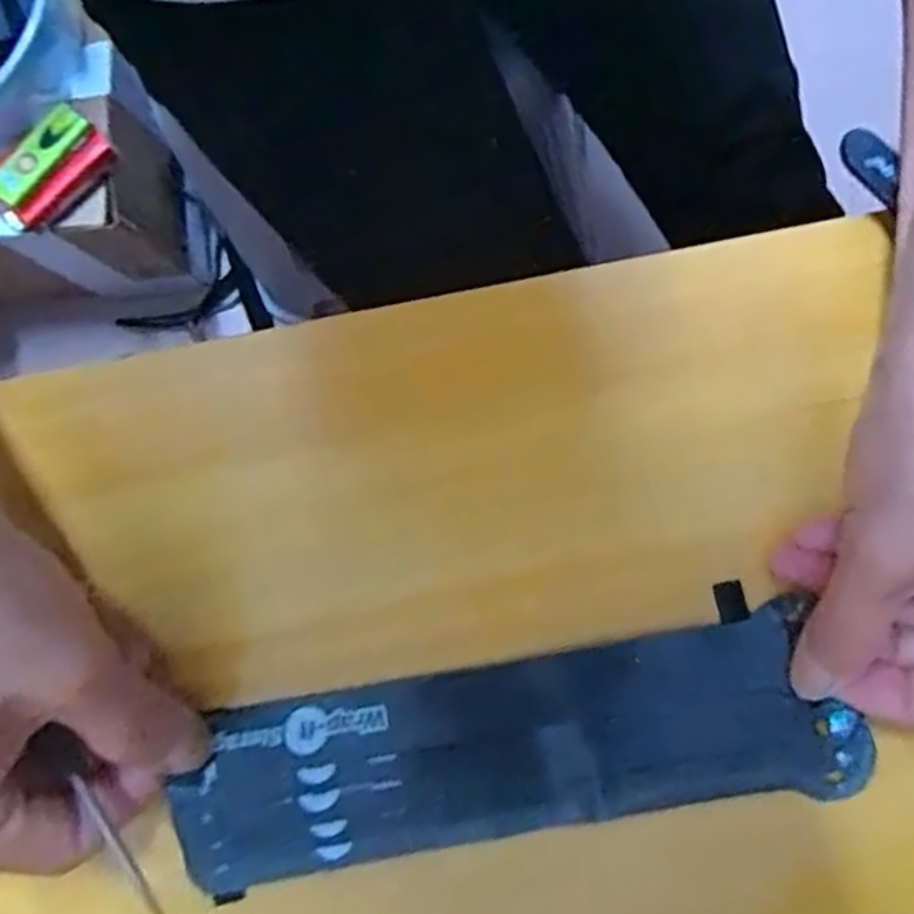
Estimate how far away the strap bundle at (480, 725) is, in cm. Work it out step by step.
Endpoints: (172, 832), (863, 716)
True size: about 20.7 cm
Size in the image = sqrt((863 - 172)^2 + (832 - 716)^2) = 701 px
Focal length: about 870 px
Depth = focal length * true size / size in the image = 870 * 20.7 / 701 = 25.7 cm
